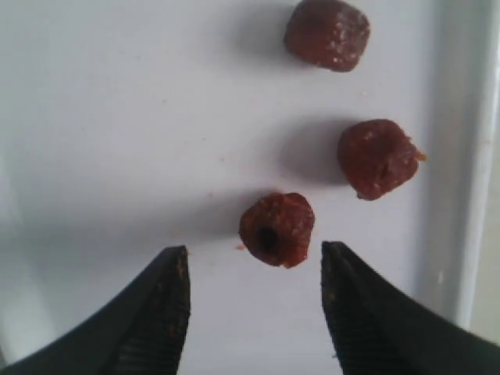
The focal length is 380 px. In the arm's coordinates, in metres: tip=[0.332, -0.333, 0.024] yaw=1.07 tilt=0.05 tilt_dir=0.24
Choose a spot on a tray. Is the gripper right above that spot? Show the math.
Tray: pixel (153, 116)
Going straight down, the gripper lands at: (251, 244)
Error right in the image ≈ -0.034 m
Error up in the image ≈ 0.039 m
Image right, in the arm's axes = (cos(yaw), sin(yaw)) = (cos(1.07), sin(1.07)) = (0.480, 0.877)
Image up, in the arm's axes = (-sin(yaw), cos(yaw)) = (-0.877, 0.480)
Move = error right * image right + error up * image up = -0.034 * (0.480, 0.877) + 0.039 * (-0.877, 0.480) = (-0.051, -0.011) m
Goal = tip + move = (0.332, -0.333) + (-0.051, -0.011) = (0.281, -0.344) m
Length of the move = sqrt((-0.051)^2 + (-0.011)^2) = 0.052 m
Lined up (within 0.02 m)? 0.052 >= 0.02, so no
